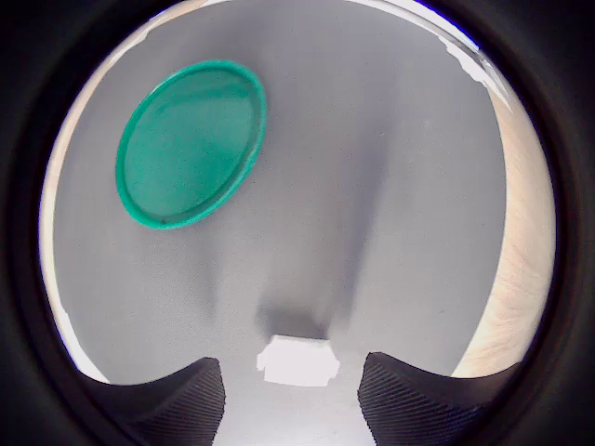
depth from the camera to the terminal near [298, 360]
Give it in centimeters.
roughly 8.4cm
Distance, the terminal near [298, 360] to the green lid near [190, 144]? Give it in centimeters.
roughly 9.9cm
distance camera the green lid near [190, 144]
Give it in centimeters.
roughly 10.0cm
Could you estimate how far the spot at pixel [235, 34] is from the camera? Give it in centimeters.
roughly 10.0cm
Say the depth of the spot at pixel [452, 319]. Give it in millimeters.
roughly 104mm
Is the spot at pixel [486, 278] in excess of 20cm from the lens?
no
